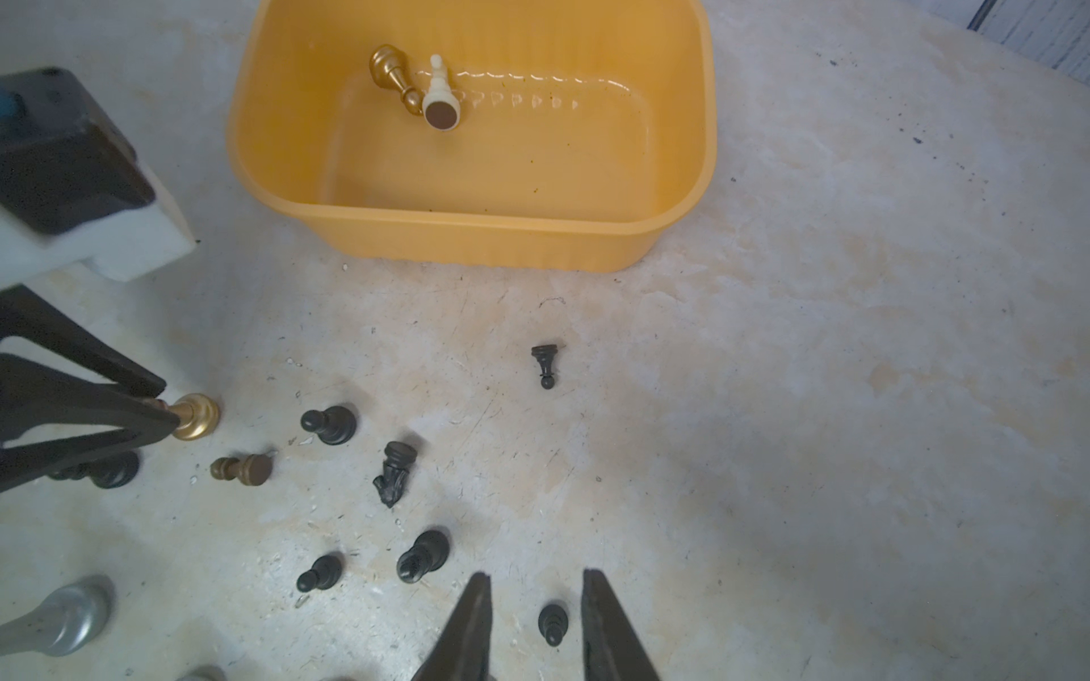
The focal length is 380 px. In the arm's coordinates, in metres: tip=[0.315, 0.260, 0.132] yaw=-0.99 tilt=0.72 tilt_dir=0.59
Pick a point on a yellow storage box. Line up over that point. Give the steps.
Yellow storage box: at (471, 236)
Where the gripper would land: (541, 512)
Offset right in the image ~ -0.037 m
Offset up in the image ~ 0.128 m
Image right, in the arm's axes = (cos(yaw), sin(yaw)) = (cos(-0.99), sin(-0.99)) = (0.549, -0.836)
Image up, in the arm's axes = (-sin(yaw), cos(yaw)) = (0.836, 0.549)
Move = offset right * image right + offset up * image up = -0.037 * (0.549, -0.836) + 0.128 * (0.836, 0.549) = (0.087, 0.101) m
New position = tip + move = (0.315, 0.260) + (0.087, 0.101) = (0.402, 0.361) m
Length of the move = sqrt(0.087**2 + 0.101**2) = 0.133 m
Lined up to begin with (within 0.02 m)? 0.133 >= 0.02, so no
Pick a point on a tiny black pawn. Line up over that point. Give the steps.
Tiny black pawn: at (553, 622)
Where the gripper would land: (541, 512)
Offset right in the image ~ 0.007 m
Offset up in the image ~ -0.046 m
Image right, in the arm's axes = (cos(yaw), sin(yaw)) = (cos(-0.99), sin(-0.99)) = (0.549, -0.836)
Image up, in the arm's axes = (-sin(yaw), cos(yaw)) = (0.836, 0.549)
Move = offset right * image right + offset up * image up = 0.007 * (0.549, -0.836) + (-0.046) * (0.836, 0.549) = (-0.035, -0.031) m
New position = tip + move = (0.315, 0.260) + (-0.035, -0.031) = (0.280, 0.229) m
Length of the move = sqrt((-0.035)**2 + (-0.031)**2) = 0.047 m
Lined up to begin with (within 0.02 m)? 0.047 >= 0.02, so no
